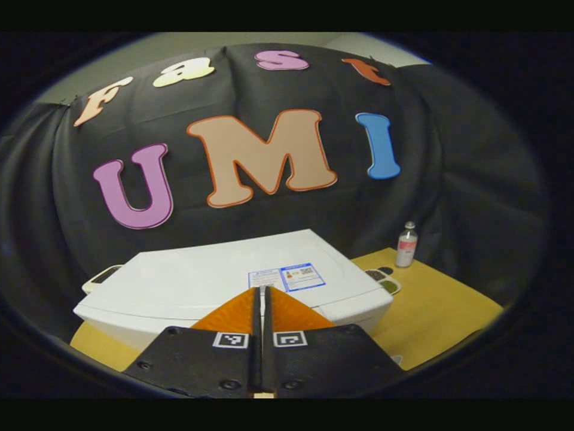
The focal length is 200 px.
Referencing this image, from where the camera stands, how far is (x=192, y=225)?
1.537ft

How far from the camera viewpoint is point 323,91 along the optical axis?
0.45m

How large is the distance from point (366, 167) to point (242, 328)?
558 mm

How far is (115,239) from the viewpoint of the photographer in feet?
1.41

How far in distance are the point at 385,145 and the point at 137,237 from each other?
2.750 feet

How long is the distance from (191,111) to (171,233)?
396 mm

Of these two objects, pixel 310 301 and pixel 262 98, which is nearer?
pixel 310 301

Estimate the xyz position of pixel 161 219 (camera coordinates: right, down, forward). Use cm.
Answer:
(-34.5, 1.1, 44.7)

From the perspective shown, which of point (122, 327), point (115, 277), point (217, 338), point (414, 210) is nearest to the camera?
point (217, 338)

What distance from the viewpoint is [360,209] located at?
551 mm

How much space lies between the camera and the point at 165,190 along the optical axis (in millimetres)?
431

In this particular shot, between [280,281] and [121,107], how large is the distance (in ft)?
2.36

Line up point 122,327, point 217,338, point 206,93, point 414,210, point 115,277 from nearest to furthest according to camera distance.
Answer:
point 217,338, point 122,327, point 115,277, point 206,93, point 414,210

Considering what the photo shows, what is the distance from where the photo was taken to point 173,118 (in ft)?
1.27

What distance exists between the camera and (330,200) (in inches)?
20.69

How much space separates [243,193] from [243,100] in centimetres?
29.6

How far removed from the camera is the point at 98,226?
0.41m

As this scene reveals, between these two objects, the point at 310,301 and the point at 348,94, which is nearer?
the point at 310,301

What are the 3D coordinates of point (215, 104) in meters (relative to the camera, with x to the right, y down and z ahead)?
(-0.177, -0.338, 0.400)

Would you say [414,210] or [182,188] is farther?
[414,210]

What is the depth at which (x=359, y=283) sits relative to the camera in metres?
0.18

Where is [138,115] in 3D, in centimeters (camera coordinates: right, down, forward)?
(-42.3, -34.6, 36.0)

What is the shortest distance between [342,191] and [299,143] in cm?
19.1
